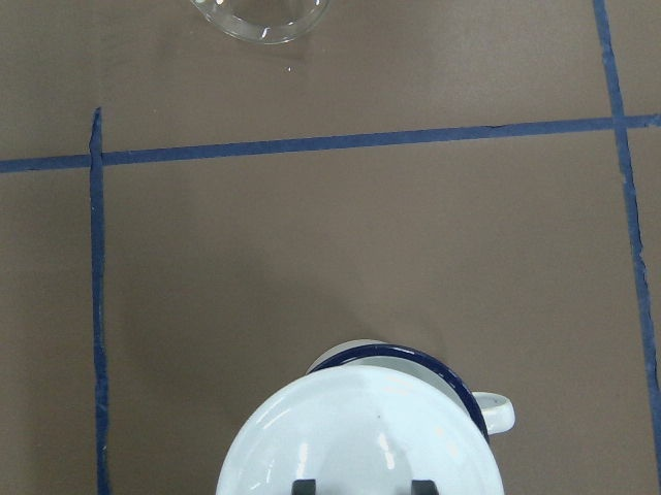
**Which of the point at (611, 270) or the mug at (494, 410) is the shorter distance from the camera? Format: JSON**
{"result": "mug at (494, 410)"}

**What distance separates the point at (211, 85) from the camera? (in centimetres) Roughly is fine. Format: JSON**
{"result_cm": 36}

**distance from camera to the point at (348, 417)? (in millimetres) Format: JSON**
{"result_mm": 181}

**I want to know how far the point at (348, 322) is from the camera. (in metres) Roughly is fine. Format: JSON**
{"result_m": 0.35}

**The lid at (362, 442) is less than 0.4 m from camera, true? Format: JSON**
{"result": true}

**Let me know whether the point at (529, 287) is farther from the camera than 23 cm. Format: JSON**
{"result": true}

